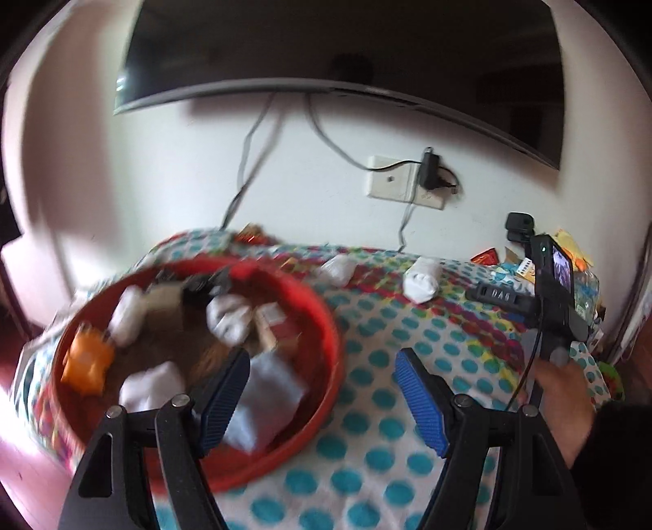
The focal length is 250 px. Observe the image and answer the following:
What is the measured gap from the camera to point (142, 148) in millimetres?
394

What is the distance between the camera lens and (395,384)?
23.5 centimetres

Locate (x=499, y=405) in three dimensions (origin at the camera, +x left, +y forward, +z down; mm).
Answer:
(-199, 202, 139)

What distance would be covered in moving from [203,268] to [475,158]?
1.911 ft

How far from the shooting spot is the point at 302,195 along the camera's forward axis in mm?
479

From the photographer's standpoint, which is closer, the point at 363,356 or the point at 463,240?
the point at 363,356

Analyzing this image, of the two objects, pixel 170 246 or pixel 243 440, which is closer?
pixel 243 440

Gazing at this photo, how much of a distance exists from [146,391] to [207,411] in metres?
0.125

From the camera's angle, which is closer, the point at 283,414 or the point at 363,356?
the point at 283,414

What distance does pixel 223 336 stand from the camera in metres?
0.256

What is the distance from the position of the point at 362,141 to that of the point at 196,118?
13.37 inches

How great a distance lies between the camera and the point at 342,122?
405 mm

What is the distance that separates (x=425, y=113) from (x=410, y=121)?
0.038 m

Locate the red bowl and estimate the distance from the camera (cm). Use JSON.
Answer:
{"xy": [326, 322], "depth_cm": 26.3}

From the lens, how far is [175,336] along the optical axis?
25.5cm

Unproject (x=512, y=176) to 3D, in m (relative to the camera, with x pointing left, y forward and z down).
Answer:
(-0.468, 0.443, -0.259)

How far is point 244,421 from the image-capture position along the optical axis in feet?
0.489

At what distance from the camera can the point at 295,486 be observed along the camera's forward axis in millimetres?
139
